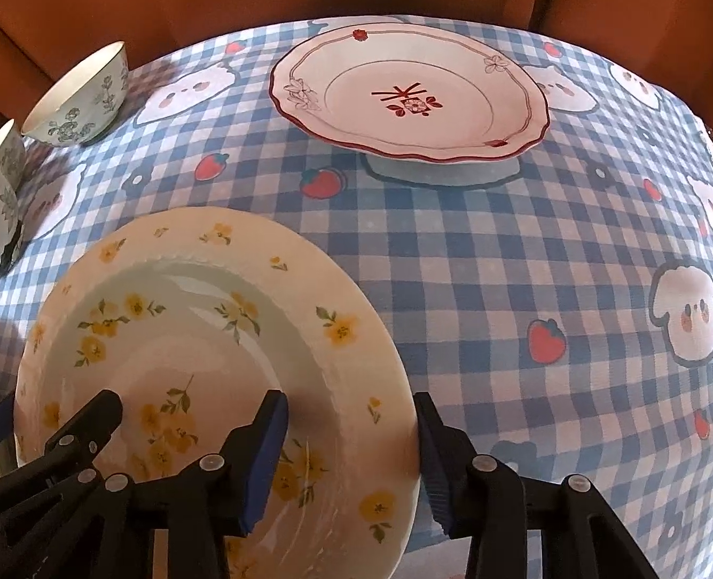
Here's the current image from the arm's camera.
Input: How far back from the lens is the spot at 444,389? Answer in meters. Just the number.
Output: 0.133
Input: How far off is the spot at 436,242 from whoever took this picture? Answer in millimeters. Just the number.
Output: 160
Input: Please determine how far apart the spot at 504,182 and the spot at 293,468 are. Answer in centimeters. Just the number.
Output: 18.4
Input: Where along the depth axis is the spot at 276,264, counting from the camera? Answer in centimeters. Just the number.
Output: 11.5
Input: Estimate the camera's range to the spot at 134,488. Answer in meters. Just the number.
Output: 0.056
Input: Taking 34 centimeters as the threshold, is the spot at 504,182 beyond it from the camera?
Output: no
